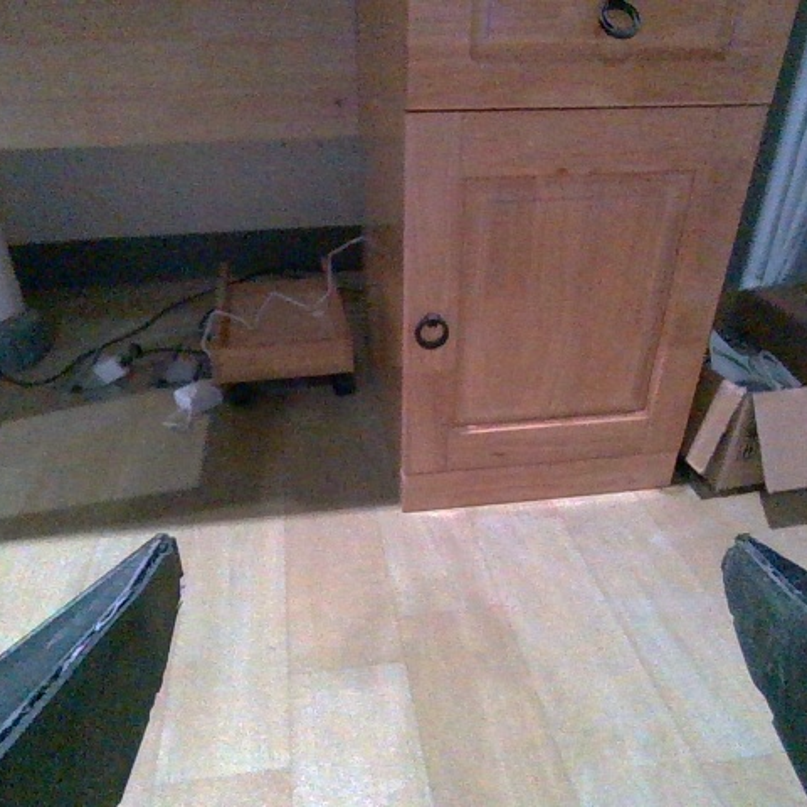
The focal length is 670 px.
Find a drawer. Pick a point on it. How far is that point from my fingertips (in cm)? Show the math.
Where the fingertips would meet: at (444, 561), depth ≈ 10.0 cm
Drawer: at (479, 54), depth ≈ 68.0 cm
Ahead = object depth - fingertip depth = 68.0 - 10.0 = 58.0 cm
Right of the fingertips ≈ 8.2 cm
Down from the fingertips ≈ -38.7 cm
Total distance = √(ahead² + right² + down²) = √(58.0² + 8.2² + (-38.7)²) = 70.2 cm
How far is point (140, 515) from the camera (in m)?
0.973
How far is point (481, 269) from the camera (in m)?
0.799
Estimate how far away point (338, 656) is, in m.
0.753
